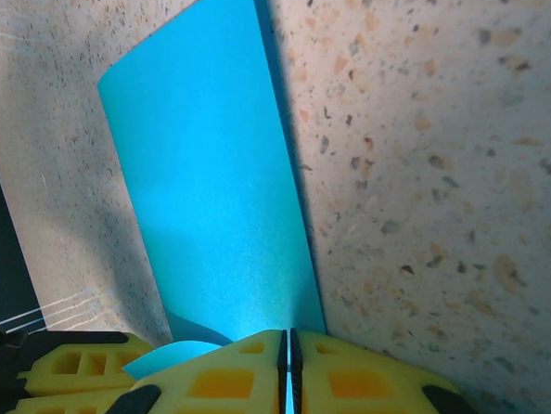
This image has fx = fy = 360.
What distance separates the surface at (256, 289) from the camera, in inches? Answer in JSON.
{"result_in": 4.0}
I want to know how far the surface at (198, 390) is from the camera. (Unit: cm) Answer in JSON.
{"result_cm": 6.8}
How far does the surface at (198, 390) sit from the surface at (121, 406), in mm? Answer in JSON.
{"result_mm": 14}
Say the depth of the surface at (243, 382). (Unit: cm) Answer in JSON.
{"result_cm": 6.9}
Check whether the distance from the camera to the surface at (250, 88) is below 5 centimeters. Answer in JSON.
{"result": false}
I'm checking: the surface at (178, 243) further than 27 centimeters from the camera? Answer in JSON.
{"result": false}
